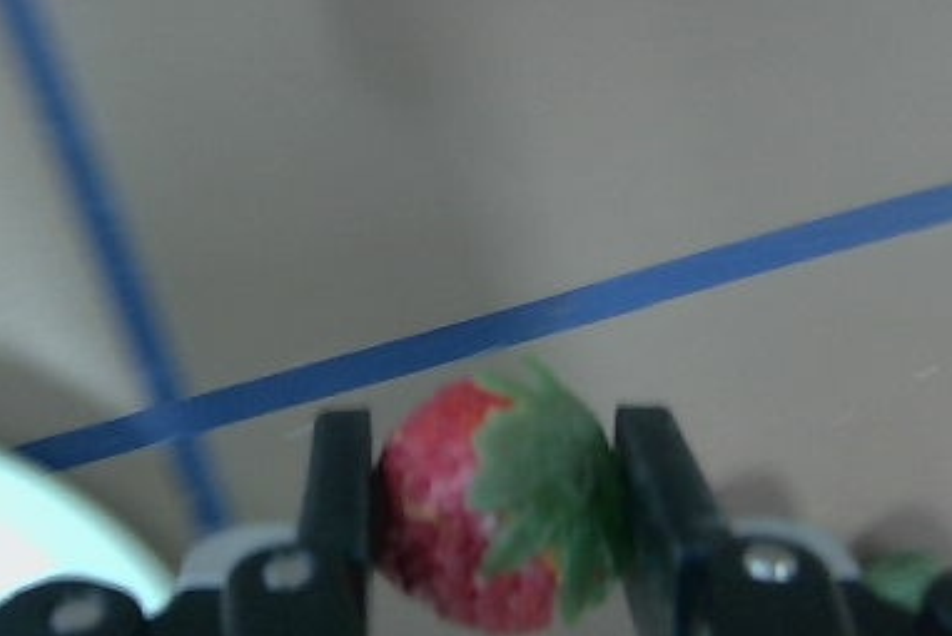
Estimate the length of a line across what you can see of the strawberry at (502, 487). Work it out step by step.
Actual size: about 3.0 cm
Edges: (502, 380), (502, 632)
Apparent size = 632 - 380 = 252 px
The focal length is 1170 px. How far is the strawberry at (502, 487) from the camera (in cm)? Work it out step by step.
Distance from the camera = focal length * actual size / apparent size = 1170 * 3.0 / 252 = 13.9 cm
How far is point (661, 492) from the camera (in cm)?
13.0
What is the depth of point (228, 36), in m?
0.263
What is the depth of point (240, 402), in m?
0.285
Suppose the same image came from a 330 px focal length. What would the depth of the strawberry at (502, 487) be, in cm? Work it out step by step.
Distance from the camera = focal length * actual size / apparent size = 330 * 3.0 / 252 = 3.9 cm
